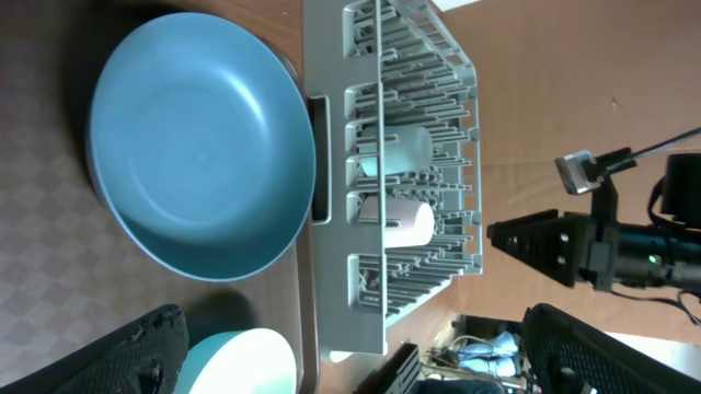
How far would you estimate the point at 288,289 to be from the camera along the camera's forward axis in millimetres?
399

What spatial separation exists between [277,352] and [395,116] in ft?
1.437

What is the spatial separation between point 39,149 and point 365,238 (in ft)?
0.940

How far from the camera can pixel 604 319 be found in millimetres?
800

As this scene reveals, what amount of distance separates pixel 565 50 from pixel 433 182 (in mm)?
451

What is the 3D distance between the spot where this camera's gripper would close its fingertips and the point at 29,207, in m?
0.223

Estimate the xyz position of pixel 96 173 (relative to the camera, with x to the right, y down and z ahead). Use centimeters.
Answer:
(-14.2, -1.3, 19.5)

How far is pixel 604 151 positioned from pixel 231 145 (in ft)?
2.629

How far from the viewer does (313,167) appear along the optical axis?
0.360 m

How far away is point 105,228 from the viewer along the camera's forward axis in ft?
0.796

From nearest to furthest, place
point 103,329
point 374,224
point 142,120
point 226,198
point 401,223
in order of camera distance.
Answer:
1. point 103,329
2. point 142,120
3. point 226,198
4. point 374,224
5. point 401,223

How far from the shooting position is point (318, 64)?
41.0cm

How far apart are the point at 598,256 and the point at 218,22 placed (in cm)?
37.3

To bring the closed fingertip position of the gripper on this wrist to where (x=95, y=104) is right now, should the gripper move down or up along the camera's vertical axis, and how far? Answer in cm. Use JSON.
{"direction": "up", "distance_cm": 8.7}

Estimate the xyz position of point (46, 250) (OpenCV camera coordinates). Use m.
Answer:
(-0.186, 0.032, 0.214)

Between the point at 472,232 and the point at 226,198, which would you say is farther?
the point at 472,232

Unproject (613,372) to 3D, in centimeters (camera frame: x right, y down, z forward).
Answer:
(4.6, 3.1, 6.2)

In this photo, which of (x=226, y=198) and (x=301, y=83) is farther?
(x=301, y=83)

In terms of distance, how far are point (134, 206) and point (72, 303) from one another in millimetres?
71

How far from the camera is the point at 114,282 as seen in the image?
24.6cm

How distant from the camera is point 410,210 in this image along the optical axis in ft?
1.517

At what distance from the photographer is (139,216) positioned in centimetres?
25.4

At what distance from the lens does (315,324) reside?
423 millimetres

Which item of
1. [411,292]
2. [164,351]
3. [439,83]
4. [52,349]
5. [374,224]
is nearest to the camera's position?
[164,351]

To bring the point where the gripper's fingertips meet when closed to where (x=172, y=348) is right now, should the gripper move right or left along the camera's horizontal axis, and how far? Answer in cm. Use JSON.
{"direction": "left", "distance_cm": 4.6}

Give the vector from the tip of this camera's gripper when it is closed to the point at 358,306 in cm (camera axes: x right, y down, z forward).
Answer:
(0.8, 9.2, 31.5)
